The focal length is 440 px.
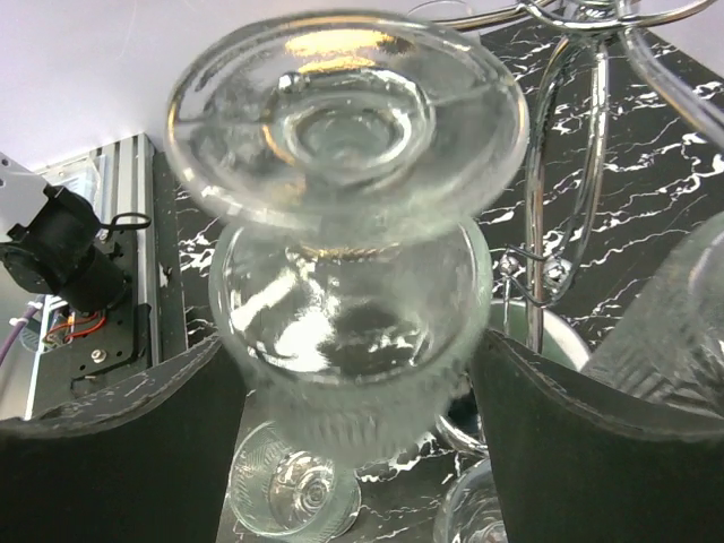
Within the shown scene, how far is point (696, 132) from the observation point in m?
0.502

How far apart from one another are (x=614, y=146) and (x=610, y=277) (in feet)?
0.615

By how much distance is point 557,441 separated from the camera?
8.2cm

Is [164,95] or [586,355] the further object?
[164,95]

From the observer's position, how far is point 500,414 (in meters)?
0.116

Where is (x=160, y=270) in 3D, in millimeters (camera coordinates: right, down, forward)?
(-252, -7, 537)

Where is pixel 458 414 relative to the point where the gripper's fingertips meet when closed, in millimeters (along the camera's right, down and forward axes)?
(79, 97, 224)

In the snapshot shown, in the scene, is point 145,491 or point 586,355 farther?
point 586,355

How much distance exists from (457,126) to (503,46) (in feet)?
2.225

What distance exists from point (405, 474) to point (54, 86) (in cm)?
67.7

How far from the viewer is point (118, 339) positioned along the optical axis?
463mm

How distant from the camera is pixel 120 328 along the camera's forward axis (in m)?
0.471

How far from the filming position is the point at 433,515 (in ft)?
1.099

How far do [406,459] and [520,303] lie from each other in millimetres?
172

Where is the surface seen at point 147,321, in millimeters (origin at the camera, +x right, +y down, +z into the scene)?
(-238, 50, 480)

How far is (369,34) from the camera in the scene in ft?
0.303

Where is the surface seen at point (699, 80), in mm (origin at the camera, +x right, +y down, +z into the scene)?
(416, -244, 548)

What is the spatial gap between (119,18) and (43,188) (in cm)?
31.4

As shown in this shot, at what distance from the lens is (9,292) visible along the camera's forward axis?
1.791 feet

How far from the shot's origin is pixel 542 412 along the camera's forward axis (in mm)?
89

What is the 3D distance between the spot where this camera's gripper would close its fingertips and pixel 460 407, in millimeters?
257

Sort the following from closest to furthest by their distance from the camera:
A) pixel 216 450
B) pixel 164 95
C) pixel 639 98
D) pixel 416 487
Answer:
pixel 216 450 → pixel 416 487 → pixel 639 98 → pixel 164 95

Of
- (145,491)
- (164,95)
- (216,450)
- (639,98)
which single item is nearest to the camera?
(145,491)

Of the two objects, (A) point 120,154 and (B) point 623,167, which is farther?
(A) point 120,154

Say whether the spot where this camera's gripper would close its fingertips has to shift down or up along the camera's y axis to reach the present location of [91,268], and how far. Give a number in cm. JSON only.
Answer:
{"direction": "up", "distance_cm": 2.7}

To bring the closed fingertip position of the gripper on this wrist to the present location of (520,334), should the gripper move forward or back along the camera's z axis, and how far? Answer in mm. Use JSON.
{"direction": "forward", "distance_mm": 240}

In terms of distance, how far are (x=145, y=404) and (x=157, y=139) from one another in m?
0.738
